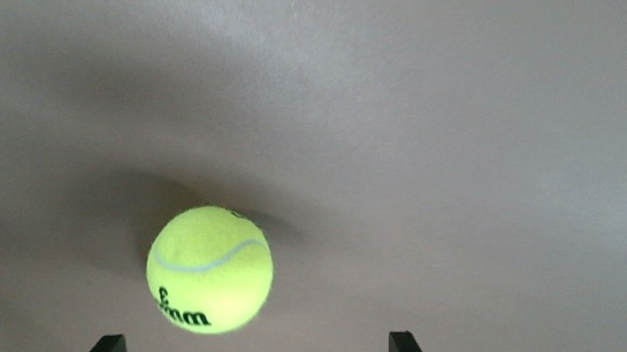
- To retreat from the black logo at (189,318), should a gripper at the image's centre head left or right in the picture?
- Right
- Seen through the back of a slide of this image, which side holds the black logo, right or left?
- Right
